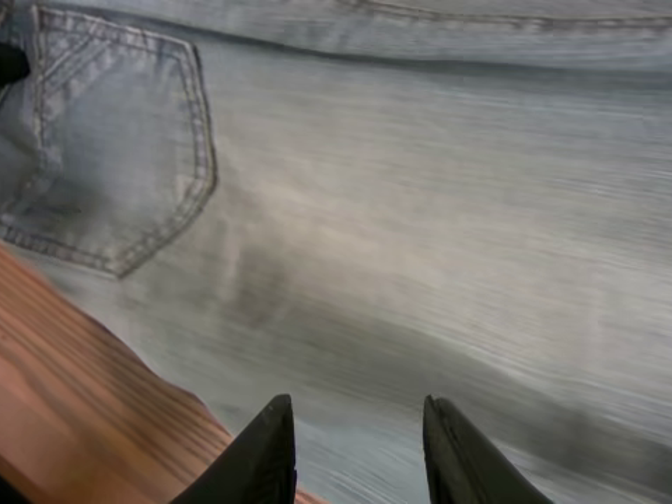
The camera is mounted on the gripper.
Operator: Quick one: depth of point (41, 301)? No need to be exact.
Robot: Its depth is about 32 centimeters.
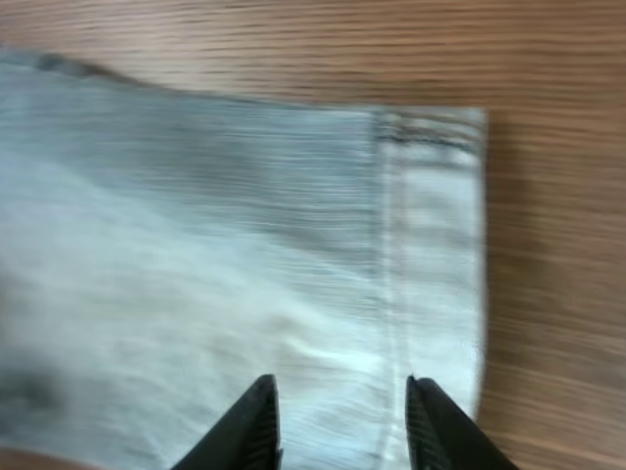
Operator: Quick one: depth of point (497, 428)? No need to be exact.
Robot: Its depth is about 18 centimeters.
